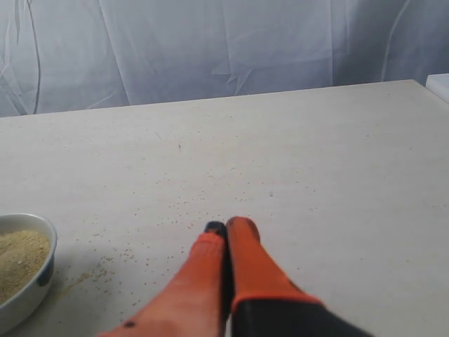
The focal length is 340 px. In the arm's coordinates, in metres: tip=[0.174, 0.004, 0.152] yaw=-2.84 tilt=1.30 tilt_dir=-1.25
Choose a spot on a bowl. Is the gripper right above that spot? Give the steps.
Bowl: pixel (31, 291)
Spot straight below the gripper: below the image
Error right in the image ≈ -0.154 m
Error up in the image ≈ 0.080 m
Image right, in the arm's axes = (cos(yaw), sin(yaw)) = (cos(-2.84), sin(-2.84)) = (-0.955, -0.297)
Image up, in the arm's axes = (-sin(yaw), cos(yaw)) = (0.297, -0.955)
Move = error right × image right + error up × image up = -0.154 × (-0.955, -0.297) + 0.080 × (0.297, -0.955) = (0.171, -0.031) m
New position = tip + move = (0.174, 0.004) + (0.171, -0.031) = (0.345, -0.027) m
Length of the move = √(0.171² + (-0.031)²) = 0.174 m
Lined up (within 0.02 m)? 0.174 ≥ 0.02, so no
